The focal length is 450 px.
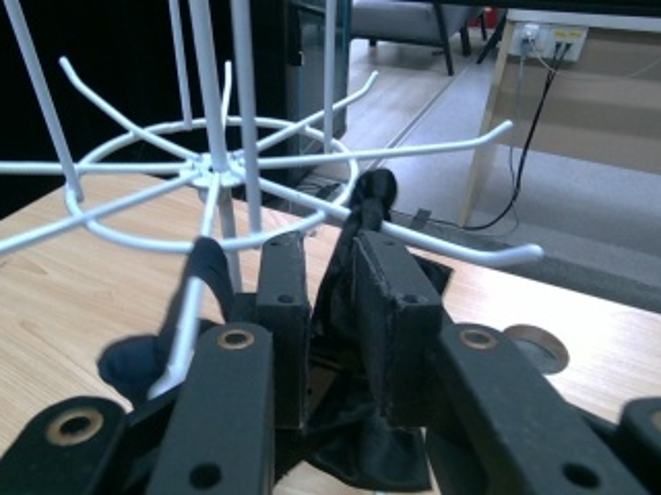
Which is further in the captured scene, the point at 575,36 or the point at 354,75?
the point at 354,75

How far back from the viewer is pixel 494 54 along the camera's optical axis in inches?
130.96

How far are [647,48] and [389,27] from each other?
6.412 ft

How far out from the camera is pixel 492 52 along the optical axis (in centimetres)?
335.9

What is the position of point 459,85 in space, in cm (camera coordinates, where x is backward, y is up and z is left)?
(-280.9, 99.3, -78.2)

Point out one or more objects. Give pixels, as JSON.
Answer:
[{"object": "black cloth", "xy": [343, 341]}]

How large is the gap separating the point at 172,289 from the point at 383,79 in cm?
279.8

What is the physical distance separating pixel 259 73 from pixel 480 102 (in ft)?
5.23

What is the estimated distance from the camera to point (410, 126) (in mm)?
2302

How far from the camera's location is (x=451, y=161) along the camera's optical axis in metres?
2.01

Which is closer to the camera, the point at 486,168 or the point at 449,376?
the point at 449,376

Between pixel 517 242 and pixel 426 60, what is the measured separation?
210.3cm

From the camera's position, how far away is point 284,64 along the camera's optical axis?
1.38 meters

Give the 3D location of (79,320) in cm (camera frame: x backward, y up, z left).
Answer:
(-36.3, -6.2, 21.2)

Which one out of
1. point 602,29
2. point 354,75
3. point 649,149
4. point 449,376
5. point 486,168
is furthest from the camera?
point 354,75

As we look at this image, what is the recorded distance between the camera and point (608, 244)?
1.58m

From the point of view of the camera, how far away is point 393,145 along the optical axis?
83.71 inches

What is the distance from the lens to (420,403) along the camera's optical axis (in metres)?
0.08
